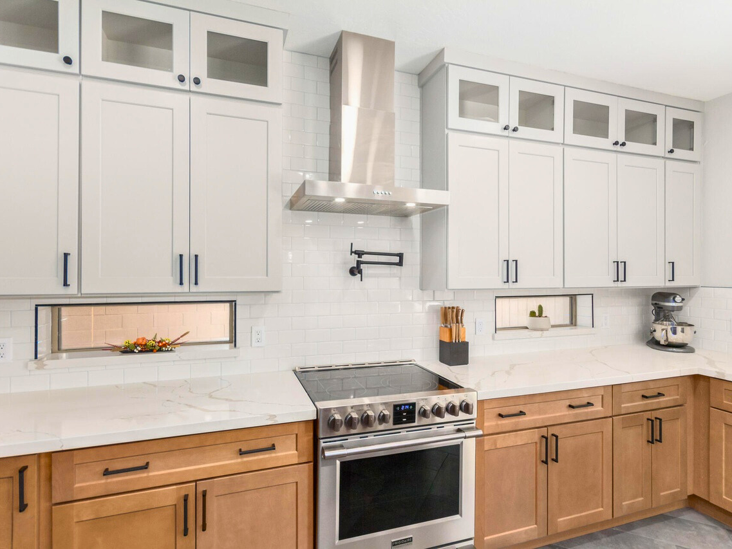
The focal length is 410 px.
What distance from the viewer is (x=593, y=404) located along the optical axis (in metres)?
2.30

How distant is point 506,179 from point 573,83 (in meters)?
0.83

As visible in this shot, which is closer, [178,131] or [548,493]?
[178,131]

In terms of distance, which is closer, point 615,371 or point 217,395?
point 217,395

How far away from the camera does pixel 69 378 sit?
6.40 ft

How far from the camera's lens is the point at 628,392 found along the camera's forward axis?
93.9 inches

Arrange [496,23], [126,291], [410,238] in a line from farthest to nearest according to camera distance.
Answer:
1. [410,238]
2. [496,23]
3. [126,291]

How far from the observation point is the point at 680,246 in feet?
10.0

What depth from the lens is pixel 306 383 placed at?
2.11 meters

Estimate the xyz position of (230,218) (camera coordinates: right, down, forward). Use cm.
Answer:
(-64, -27, 193)

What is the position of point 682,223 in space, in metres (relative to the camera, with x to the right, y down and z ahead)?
(2.30, -0.37, 3.06)

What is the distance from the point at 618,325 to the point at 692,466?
1029mm

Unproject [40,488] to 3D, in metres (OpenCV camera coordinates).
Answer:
(-1.14, 0.75, 1.40)

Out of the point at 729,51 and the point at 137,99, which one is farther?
the point at 729,51

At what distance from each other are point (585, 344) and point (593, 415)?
0.96 m

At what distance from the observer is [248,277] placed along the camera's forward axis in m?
1.96

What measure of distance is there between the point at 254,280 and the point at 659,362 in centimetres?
255

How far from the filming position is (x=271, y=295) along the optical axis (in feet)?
7.66

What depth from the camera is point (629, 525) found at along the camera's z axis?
2.53 meters

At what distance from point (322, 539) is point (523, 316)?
6.62ft

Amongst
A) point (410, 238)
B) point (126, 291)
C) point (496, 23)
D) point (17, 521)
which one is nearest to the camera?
point (17, 521)

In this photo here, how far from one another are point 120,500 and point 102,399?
50cm

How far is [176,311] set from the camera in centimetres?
219
